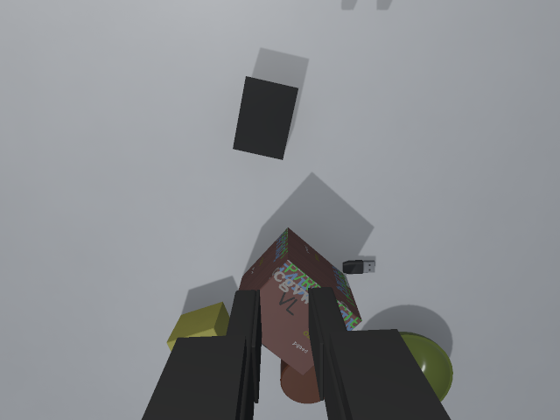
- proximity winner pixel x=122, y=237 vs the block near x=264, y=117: The block near x=264, y=117.
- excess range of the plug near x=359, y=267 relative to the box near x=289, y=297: 0.07 metres.
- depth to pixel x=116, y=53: 0.32 metres.
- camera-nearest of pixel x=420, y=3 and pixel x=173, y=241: Pixel x=420, y=3.
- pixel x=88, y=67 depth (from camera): 0.32 metres.
